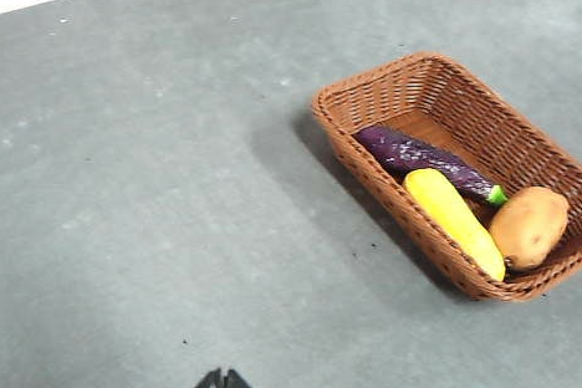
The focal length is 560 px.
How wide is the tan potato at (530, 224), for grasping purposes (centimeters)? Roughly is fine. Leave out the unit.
8
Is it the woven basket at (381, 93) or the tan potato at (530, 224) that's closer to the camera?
tan potato
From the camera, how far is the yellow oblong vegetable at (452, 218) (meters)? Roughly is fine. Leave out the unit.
0.51
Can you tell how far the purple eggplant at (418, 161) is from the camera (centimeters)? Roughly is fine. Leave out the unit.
57
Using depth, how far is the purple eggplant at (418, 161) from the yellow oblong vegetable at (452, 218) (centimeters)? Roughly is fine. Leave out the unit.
9
